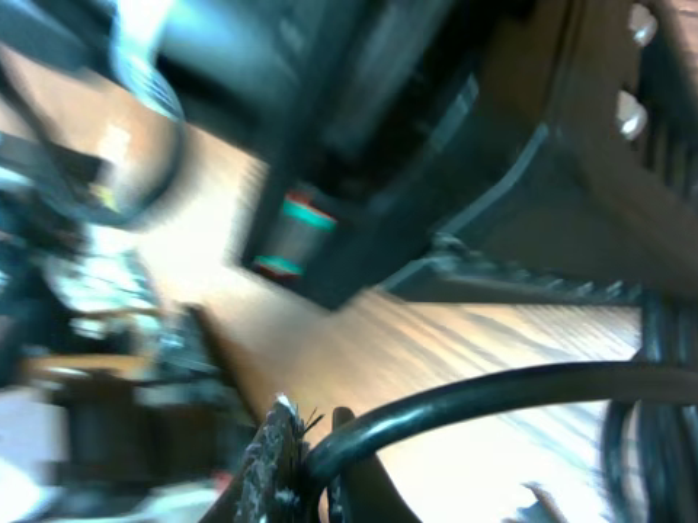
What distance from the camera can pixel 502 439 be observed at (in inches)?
10.22

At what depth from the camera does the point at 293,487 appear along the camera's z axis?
6.3 cm

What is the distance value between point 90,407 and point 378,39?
32.0 centimetres

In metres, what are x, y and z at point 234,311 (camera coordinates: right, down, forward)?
(-0.117, 0.051, 0.476)

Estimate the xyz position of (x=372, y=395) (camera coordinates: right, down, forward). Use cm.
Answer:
(1.6, 9.3, 32.9)

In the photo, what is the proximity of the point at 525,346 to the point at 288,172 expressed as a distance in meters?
0.218

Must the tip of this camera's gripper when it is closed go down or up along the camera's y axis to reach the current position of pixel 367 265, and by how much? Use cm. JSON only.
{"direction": "up", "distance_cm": 3.4}

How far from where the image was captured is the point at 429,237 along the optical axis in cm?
7.4

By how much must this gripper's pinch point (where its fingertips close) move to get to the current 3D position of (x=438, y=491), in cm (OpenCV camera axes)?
(5.8, 10.3, 18.8)

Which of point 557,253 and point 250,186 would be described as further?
point 250,186

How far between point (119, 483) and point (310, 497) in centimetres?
28.4

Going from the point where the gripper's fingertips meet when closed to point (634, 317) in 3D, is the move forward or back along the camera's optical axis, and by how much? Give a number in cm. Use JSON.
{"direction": "forward", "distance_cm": 12.6}

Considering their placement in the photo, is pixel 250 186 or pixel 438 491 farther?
pixel 250 186

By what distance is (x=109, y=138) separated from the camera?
29.54 inches

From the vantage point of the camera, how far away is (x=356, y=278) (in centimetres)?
9.5

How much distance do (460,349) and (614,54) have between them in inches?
9.26

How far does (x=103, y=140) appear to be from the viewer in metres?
0.746

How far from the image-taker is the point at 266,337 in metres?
0.430

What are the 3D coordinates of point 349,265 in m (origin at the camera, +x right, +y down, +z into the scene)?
(0.000, 0.001, 0.091)

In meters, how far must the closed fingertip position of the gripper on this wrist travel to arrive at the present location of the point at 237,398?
0.350

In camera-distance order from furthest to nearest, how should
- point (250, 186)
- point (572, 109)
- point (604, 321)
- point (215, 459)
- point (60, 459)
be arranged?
point (250, 186)
point (215, 459)
point (60, 459)
point (604, 321)
point (572, 109)

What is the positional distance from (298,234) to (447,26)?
0.154 ft

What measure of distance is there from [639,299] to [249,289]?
40.0cm

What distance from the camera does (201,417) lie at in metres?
0.366

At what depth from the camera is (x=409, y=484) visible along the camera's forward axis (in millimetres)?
298

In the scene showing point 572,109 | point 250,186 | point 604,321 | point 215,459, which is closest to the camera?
point 572,109

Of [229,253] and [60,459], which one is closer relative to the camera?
[60,459]
